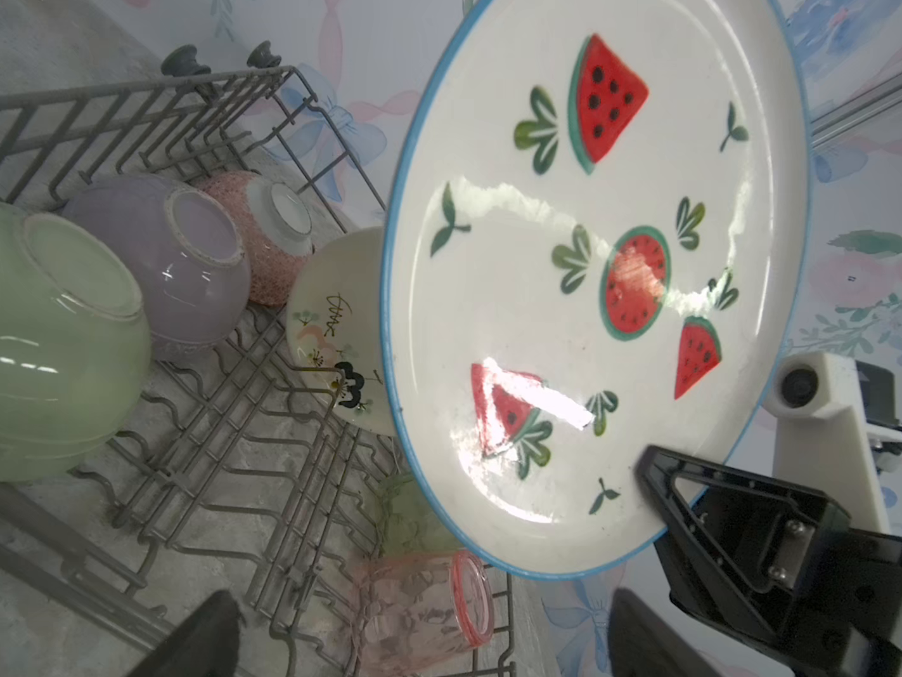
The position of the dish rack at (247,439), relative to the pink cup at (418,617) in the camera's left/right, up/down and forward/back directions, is 5.1 inches to the left, 4.8 inches up and 0.2 inches forward.
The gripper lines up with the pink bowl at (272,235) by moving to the left.
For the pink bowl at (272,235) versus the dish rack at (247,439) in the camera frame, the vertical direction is up.
